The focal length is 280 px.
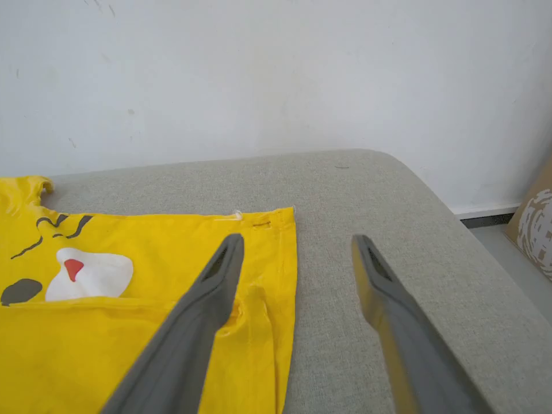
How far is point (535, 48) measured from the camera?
1.591 ft

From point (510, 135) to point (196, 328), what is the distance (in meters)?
0.80

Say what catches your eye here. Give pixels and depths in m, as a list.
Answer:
- garment (75,334): 0.216 m

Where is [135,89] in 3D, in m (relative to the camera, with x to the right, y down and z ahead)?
(-0.239, -0.201, 0.497)

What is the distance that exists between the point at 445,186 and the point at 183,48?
0.65m

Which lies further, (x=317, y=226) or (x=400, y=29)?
(x=400, y=29)

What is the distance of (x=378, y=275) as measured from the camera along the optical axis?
84mm

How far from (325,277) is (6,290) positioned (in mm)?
275

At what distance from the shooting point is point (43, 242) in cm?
29.0

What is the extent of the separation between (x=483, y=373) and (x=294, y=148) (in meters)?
0.48

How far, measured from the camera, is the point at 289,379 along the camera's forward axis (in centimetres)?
19.0

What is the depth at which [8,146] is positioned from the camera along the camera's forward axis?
544 mm

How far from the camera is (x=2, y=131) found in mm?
528

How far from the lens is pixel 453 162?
0.64m

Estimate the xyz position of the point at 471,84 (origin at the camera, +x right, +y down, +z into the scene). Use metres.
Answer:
(0.389, -0.245, 0.525)

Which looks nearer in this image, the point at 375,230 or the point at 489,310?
the point at 489,310

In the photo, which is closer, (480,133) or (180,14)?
(180,14)

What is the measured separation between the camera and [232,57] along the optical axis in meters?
0.48
